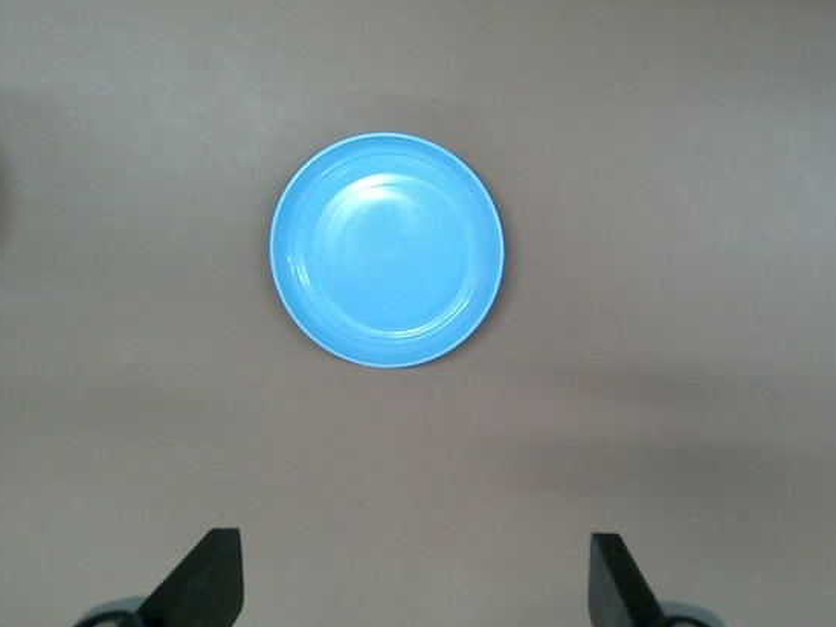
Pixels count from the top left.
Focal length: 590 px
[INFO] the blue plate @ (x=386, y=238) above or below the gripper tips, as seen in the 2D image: above
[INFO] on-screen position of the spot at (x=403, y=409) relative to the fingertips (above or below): above
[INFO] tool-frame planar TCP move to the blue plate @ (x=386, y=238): 5.0 centimetres left, then 9.7 centimetres up
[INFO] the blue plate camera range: 51.8 centimetres
